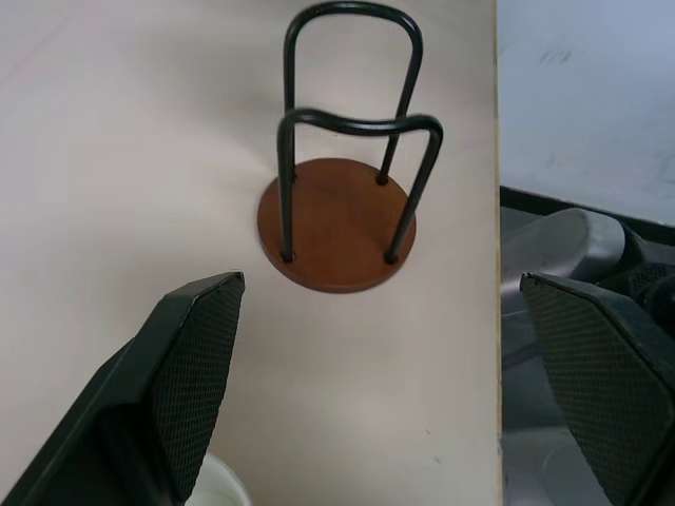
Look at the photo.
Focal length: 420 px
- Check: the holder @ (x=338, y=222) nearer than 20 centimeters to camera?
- no
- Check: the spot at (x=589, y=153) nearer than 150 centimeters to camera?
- yes
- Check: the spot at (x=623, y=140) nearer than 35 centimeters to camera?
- no
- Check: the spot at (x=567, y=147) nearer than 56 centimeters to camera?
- no
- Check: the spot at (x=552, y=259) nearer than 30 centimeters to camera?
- no
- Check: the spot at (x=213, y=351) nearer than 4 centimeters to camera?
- no
